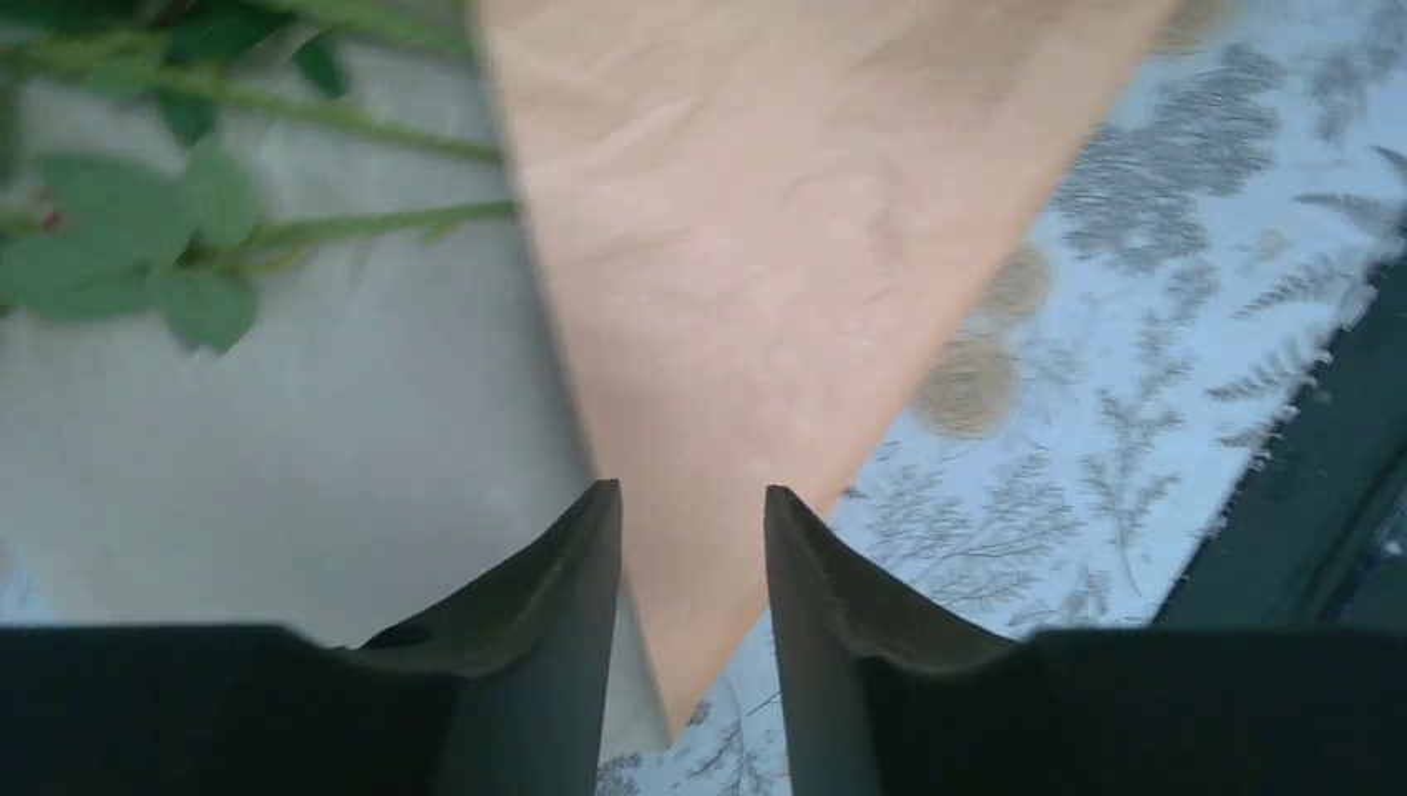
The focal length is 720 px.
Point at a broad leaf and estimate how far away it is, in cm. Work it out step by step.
Position in the image: (120, 199)
Edge pixels: (87, 240), (139, 162)
Size in pixels = √((139 - 87)² + (240 - 162)²) = 94 px
True size ≈ 3.5 cm
Depth = focal length · true size / size in pixels = 720 · 3.5 / 94 = 26.8 cm
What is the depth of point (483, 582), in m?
0.09
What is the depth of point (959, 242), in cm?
25.1
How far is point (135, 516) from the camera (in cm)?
28.5
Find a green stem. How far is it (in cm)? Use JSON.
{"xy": [55, 57], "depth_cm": 24.1}
